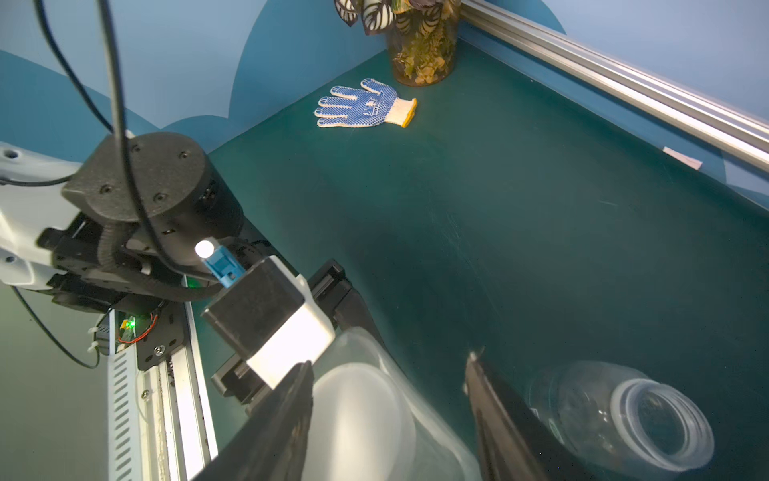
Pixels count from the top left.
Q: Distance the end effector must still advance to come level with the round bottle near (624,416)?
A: Something like 3.5cm.
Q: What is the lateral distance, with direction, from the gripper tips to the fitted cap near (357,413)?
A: From here, 1.0cm left.
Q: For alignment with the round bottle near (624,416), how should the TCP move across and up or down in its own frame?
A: Move 14.2cm right and 8.0cm down.
